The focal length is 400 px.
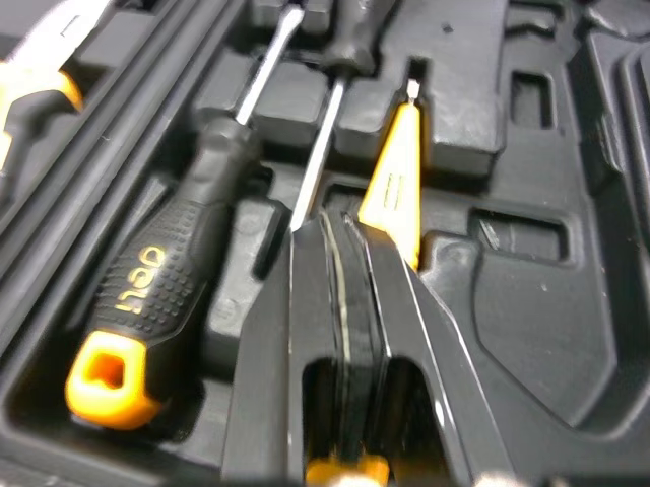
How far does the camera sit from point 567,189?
4.93 inches

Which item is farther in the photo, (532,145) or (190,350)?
(532,145)

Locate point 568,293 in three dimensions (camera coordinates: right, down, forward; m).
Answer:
(0.066, 0.014, 0.108)

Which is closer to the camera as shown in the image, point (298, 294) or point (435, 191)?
point (298, 294)

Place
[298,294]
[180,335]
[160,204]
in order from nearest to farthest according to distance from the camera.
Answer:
1. [298,294]
2. [180,335]
3. [160,204]

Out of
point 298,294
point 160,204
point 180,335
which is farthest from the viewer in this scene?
point 160,204

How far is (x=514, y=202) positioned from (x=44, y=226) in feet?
0.438

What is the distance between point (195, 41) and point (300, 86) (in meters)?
0.042

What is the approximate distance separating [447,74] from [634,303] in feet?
0.292

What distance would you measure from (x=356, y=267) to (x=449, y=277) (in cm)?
4.1

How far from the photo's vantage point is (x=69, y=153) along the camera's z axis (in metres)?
0.113

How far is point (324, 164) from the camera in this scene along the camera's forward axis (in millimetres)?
129

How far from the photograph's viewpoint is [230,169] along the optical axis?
0.377ft

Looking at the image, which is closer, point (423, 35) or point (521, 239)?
point (521, 239)

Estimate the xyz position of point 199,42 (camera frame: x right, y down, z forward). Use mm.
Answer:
(-44, -71, 140)

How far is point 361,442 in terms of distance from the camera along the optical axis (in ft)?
0.209

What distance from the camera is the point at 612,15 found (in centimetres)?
16.1

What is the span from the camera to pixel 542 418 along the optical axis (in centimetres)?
8.7

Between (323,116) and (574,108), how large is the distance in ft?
0.302

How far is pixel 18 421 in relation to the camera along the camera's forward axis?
0.082 m

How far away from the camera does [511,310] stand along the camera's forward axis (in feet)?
0.347

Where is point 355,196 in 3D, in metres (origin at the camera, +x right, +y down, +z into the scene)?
(0.010, -0.015, 0.129)

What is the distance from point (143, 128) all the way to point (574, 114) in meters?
0.146
